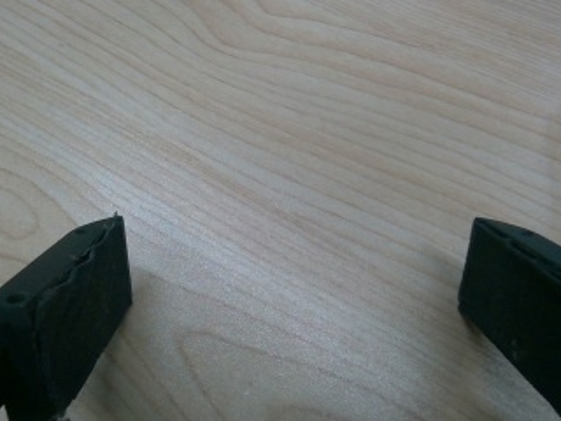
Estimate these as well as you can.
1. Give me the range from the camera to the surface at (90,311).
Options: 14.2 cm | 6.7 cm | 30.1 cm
6.7 cm
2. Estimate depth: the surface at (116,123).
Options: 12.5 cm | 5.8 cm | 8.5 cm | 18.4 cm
12.5 cm
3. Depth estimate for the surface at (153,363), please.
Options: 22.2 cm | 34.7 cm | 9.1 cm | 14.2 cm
9.1 cm
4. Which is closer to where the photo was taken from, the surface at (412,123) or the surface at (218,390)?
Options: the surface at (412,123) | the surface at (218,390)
the surface at (218,390)
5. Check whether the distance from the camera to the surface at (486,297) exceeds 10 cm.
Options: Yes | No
No
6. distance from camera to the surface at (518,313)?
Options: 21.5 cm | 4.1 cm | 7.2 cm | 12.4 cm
7.2 cm
